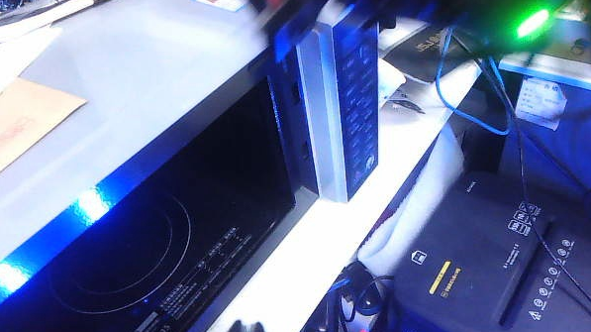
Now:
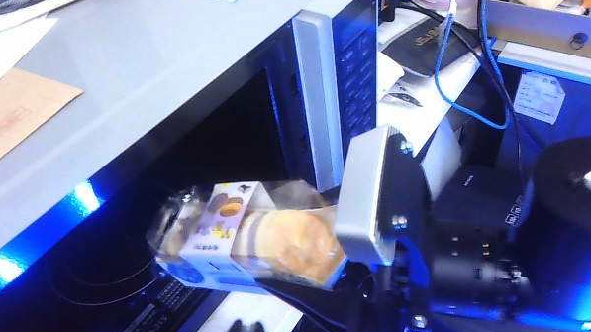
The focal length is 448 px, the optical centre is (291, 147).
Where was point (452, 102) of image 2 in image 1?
[454, 108]
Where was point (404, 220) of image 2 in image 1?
moved
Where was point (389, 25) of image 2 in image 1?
[390, 32]
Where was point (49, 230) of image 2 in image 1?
[53, 239]
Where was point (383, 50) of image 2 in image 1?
[384, 57]
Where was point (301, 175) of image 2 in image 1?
[303, 183]
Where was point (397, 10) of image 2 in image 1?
[398, 17]
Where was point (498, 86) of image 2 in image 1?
[499, 92]
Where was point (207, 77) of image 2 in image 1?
[209, 86]
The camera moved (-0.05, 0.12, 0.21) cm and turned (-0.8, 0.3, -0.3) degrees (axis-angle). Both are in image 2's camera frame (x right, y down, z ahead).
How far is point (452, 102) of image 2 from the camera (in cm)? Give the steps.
In image 1: (454, 108)
Lens distortion: small
Without the rotation = (454, 108) rotated by (0.8, -0.3, 0.3) degrees = (452, 103)
Shift in y = 103 − 102 = 1 px, too small to triangulate
Depth ≈ 69.3 cm
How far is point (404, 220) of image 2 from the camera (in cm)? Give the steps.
In image 1: it moved, so can't triangulate
Depth ≈ 20.7 cm
